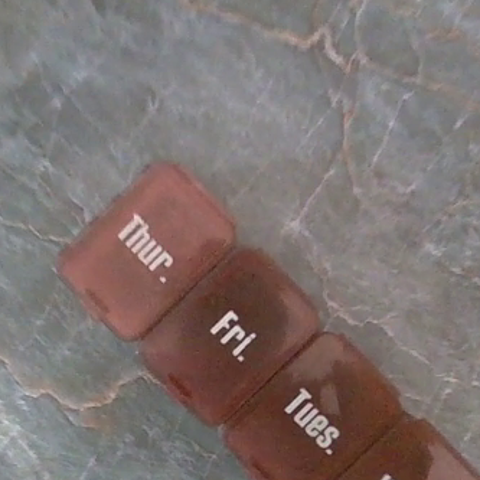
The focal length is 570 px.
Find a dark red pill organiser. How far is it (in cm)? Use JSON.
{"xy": [319, 428], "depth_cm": 13.7}
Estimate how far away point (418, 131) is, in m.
0.158
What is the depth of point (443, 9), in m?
0.158
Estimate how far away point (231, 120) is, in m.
0.157
